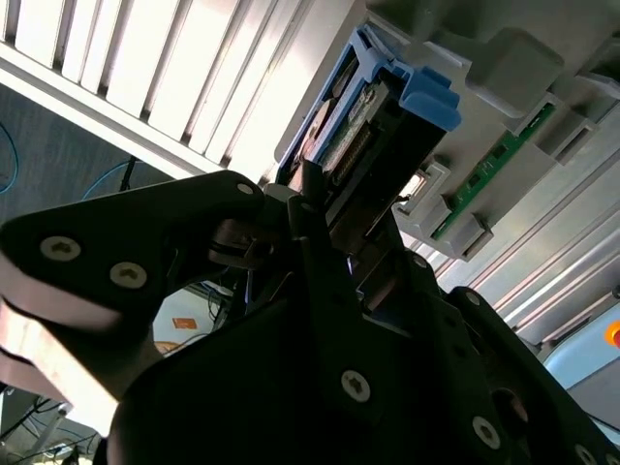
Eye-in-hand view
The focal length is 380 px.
<question>How far is it from the spot at pixel (x=285, y=132) over to the spot at (x=377, y=112)?</question>
<answer>Approximately 21.2 centimeters</answer>
<question>From where this photo was taken, how far away is the spot at pixel (x=469, y=71)?</question>
<answer>Approximately 17.3 centimeters</answer>
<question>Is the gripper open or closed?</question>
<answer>Closed around an object</answer>
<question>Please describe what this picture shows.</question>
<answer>A black robotic gripper is positioned at a black and blue component beside a grey fixture holding a green circuit board, above a ribbed metallic surface.</answer>
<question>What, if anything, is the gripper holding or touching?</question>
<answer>A black and blue component</answer>
